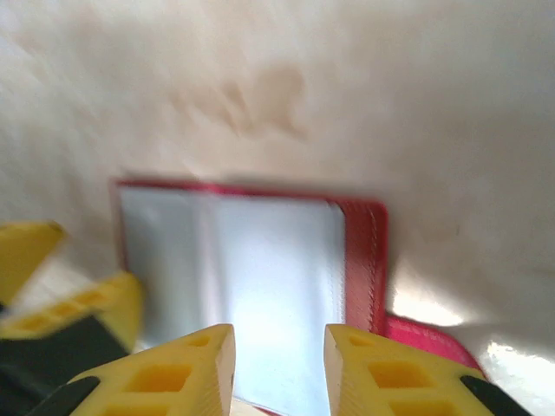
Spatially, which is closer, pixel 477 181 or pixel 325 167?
pixel 477 181

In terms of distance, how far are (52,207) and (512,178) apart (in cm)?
30.1

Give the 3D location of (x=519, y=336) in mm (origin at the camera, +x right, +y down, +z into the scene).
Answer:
(69, 36, 97)

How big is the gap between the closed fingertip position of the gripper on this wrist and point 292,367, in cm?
6.2

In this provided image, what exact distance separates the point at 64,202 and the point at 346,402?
0.840ft

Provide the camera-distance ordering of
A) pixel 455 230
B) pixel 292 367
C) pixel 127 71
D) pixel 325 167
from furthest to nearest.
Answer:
pixel 127 71 > pixel 292 367 > pixel 325 167 > pixel 455 230

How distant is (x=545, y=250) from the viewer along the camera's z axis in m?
0.090

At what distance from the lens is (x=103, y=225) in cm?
22.5

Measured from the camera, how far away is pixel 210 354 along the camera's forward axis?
0.241 feet

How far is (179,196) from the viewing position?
16.3 cm

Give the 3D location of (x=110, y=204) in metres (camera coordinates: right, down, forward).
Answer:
(-0.106, -0.005, 0.215)

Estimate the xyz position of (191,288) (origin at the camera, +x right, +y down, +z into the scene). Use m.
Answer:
(-0.043, 0.038, 0.169)

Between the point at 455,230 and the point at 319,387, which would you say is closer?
the point at 455,230

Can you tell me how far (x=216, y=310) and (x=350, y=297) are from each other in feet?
0.231

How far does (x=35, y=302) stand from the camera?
1.087 ft

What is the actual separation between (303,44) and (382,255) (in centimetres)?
7.9

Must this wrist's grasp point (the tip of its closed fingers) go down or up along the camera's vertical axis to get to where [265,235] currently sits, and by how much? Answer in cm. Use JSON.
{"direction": "up", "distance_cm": 2.5}

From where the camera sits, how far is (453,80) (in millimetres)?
95

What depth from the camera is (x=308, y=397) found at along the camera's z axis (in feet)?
0.472

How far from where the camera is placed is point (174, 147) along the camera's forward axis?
0.556ft

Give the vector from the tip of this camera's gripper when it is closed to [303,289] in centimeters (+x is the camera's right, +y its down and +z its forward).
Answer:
(1.0, -0.4, 4.4)

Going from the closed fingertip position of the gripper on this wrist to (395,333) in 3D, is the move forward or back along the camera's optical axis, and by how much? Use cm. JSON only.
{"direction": "forward", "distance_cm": 2.4}

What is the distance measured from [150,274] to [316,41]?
0.464ft

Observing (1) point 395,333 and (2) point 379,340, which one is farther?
(1) point 395,333

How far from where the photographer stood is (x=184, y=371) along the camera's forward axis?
0.223ft

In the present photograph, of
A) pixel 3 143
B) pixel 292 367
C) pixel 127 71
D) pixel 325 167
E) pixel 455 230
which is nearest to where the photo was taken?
pixel 455 230

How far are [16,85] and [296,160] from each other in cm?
27.0
